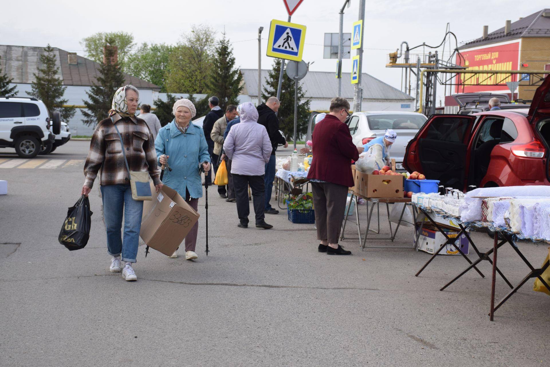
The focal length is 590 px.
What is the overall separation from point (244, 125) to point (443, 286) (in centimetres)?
421

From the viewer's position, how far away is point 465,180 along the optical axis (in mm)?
9008

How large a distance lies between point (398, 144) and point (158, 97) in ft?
110

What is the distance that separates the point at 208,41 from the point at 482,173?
57603 mm

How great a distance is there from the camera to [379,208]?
11.6 m

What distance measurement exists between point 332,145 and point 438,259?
6.25 feet

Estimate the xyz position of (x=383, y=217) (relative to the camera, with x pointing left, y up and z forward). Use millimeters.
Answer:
(-1908, -599, 10344)

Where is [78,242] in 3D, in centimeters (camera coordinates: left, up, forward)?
(187, -56, 562)

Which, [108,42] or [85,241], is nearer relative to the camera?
[85,241]

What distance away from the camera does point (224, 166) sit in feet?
37.1

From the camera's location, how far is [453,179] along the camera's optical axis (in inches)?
356

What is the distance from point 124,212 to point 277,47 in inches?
274

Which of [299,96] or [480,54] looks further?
[480,54]

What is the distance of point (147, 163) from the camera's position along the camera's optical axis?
20.2ft

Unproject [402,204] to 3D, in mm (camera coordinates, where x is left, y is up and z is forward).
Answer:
(-1826, -301, 8438)

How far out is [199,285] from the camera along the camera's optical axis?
5.77m

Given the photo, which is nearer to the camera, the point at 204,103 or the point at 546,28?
the point at 204,103

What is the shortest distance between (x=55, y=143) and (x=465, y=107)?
15.4 m

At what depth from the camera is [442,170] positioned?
9.16m

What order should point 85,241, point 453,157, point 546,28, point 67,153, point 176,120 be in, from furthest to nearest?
1. point 546,28
2. point 67,153
3. point 453,157
4. point 176,120
5. point 85,241

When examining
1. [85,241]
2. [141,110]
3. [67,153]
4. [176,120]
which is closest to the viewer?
[85,241]

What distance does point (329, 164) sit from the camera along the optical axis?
7.11 m

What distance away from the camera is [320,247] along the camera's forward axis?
24.3ft
